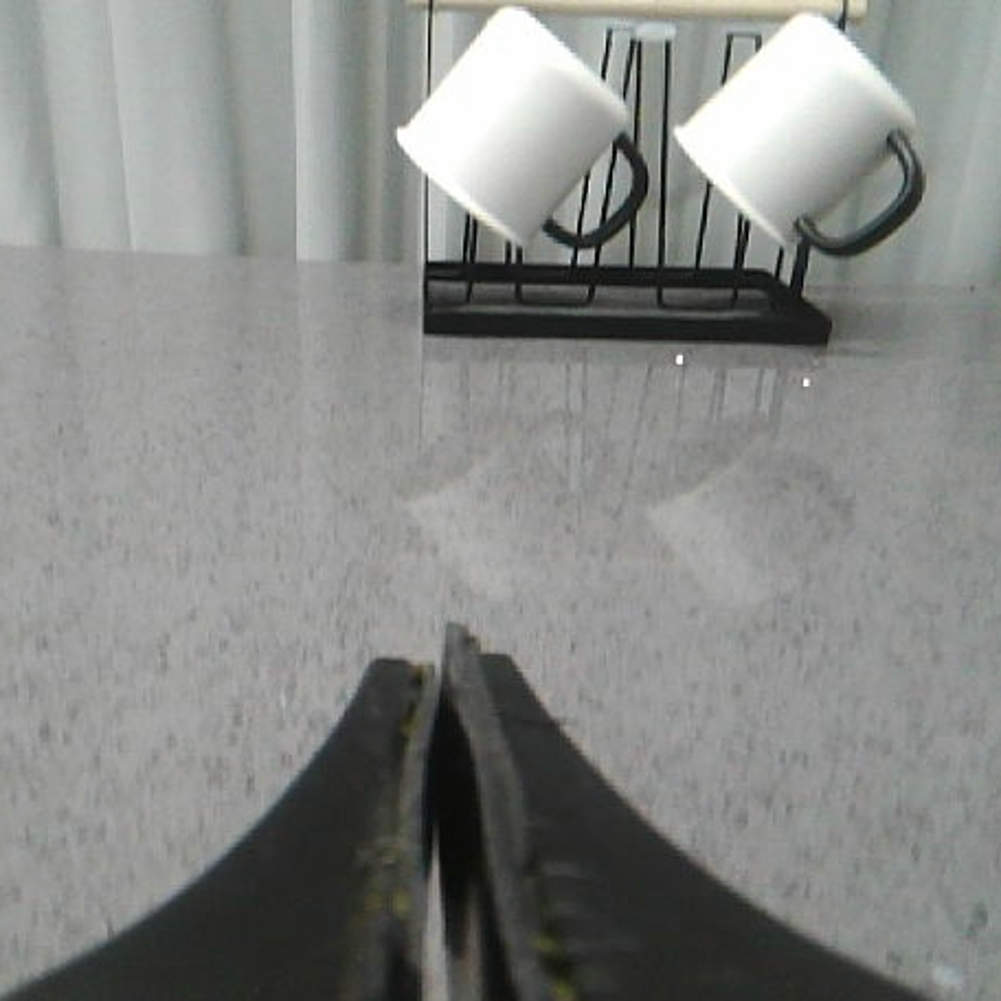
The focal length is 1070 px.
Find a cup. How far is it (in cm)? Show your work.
Pixel: (808, 119)
Opposite edges: (741, 70), (894, 229)
Size in pixels = sqrt((894 - 741)**2 + (229 - 70)**2) = 221 px
Physical size ~ 11.1 cm
Depth = focal length * physical size / size in pixels = 1070 * 11.1 / 221 = 53.7 cm
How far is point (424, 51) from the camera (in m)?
0.71
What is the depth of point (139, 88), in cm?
72.5
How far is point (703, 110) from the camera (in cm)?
55.8
